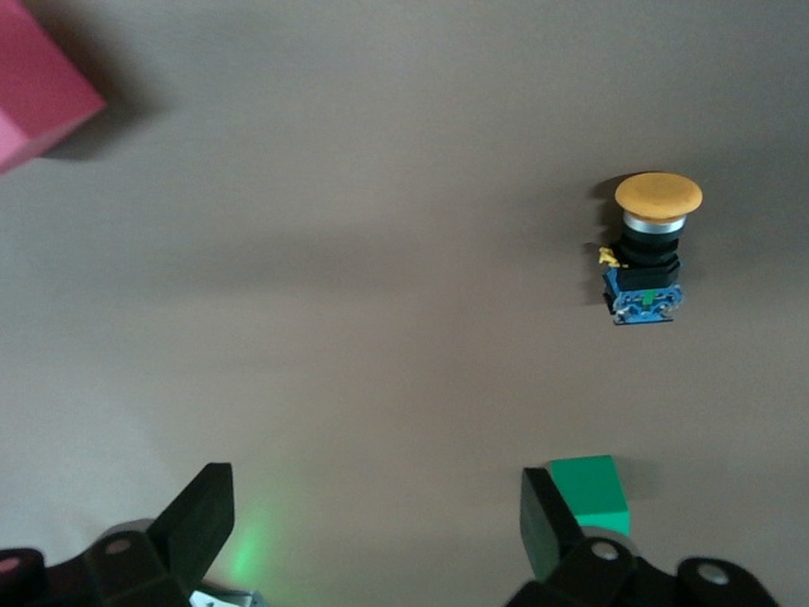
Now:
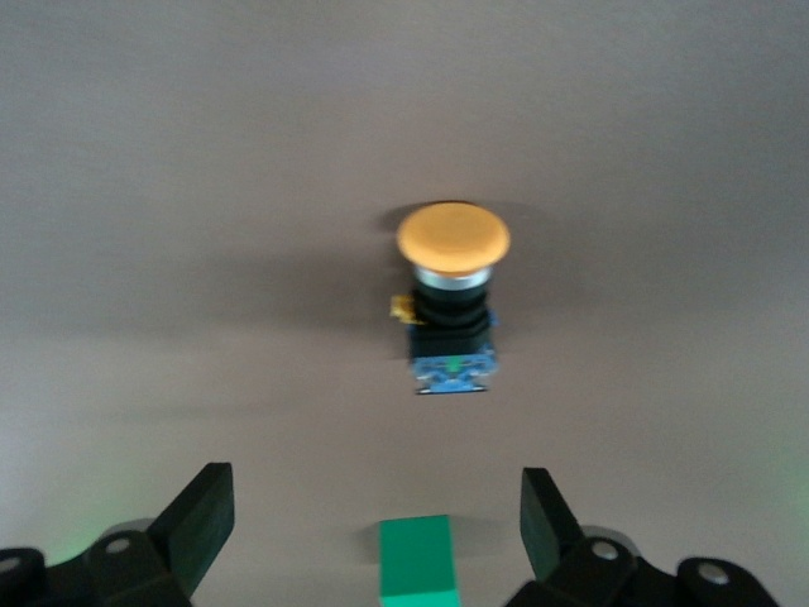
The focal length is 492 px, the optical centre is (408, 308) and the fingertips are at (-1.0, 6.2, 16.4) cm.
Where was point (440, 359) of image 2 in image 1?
[638, 293]
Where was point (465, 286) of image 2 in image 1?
[667, 230]
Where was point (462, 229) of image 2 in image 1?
[665, 188]
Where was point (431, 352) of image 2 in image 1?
[631, 287]
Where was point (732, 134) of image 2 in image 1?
out of view
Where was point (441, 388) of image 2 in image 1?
[635, 319]
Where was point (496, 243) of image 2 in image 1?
[695, 196]
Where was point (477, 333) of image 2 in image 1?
[671, 270]
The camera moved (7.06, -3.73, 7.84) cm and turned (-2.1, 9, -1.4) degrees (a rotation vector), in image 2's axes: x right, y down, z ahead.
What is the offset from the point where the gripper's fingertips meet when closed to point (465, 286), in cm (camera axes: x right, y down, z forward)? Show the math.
Match in image 1: (667, 230)
Lens distortion: small
With the camera's turn undone = (667, 230) rotated by (2.1, -9, 1.4) degrees = (578, 222)
Shift in x = 578 - 465 = 113 px
Pixels from centre = 578 - 408 = 170 px
Depth = (focal length × move right - pixels from centre × move ahead) / shift = (492 × 7.06 - 170 × 7.84) / 113 = (3473.52 - 1332.8) / 113 = 2140.72 / 113 = 18.9 cm
Right of the camera = (x - centre x) × depth / focal length = (465 - 408) × 18.9 / 492 = 2.2 cm
Down from the camera = (y - centre y) × depth / focal length = (286 - 308) × 18.9 / 492 = -0.8 cm
Offset = (right, down, depth) - fingertips = (2.2, -0.8, 18.9) - (-1.0, 6.2, 16.4) = (3.2, -7.0, 2.5) cm
Between the fingers? no
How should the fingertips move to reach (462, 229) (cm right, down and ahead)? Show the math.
Match in image 1: (665, 188)
Lens distortion: small
With the camera's turn undone = (665, 188) rotated by (2.1, -9, 1.4) degrees = (578, 182)
Shift in x = 578 - 462 = 116 px
Pixels from centre = 578 - 408 = 170 px
Depth = (focal length × move right - pixels from centre × move ahead) / shift = (492 × 7.06 - 170 × 7.84) / 116 = (3473.52 - 1332.8) / 116 = 2140.72 / 116 = 18.5 cm
Right of the camera = (x - centre x) × depth / focal length = (462 - 408) × 18.5 / 492 = 2.0 cm
Down from the camera = (y - centre y) × depth / focal length = (229 - 308) × 18.5 / 492 = -3.0 cm
Offset = (right, down, depth) - fingertips = (2.0, -3.0, 18.5) - (-1.0, 6.2, 16.4) = (3.0, -9.2, 2.1) cm
Between the fingers? no
